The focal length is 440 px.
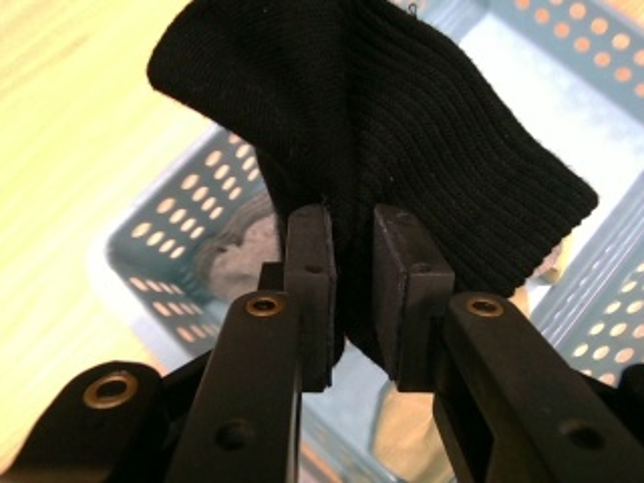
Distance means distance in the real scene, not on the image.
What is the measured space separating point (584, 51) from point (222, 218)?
242 millimetres

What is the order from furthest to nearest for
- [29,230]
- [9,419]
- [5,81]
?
[5,81], [29,230], [9,419]

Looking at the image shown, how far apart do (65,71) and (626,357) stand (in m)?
0.360

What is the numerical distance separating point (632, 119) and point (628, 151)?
2.2cm

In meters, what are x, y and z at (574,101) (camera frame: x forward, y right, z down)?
(0.279, 0.162, -0.090)

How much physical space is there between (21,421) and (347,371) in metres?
0.185

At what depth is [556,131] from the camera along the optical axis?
27.5 centimetres

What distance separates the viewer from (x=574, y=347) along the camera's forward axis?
0.240 metres

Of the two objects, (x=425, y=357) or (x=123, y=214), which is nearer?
(x=425, y=357)

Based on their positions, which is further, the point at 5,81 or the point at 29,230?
the point at 5,81

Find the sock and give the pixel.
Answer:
[397, 151]

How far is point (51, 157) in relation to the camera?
0.273 meters

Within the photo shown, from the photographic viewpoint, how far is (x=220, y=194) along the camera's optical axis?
228 mm

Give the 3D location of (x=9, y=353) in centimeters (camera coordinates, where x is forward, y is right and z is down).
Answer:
(24.9, -18.0, 6.4)

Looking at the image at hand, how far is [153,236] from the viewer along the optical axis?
8.06 inches

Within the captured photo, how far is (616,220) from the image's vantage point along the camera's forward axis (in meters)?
0.263

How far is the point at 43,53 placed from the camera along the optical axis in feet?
0.945

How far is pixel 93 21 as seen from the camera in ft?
0.963
